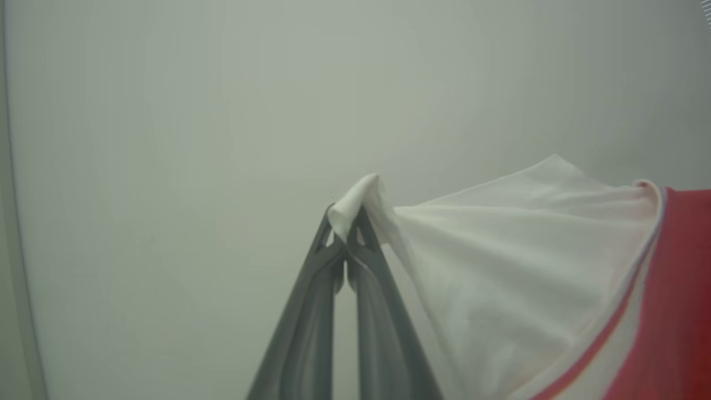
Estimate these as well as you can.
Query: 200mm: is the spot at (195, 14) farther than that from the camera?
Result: Yes
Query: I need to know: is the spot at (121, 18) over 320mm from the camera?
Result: Yes
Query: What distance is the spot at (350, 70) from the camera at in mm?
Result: It's roughly 530mm from the lens.
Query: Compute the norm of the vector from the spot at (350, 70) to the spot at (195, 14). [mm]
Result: Estimated: 294mm.
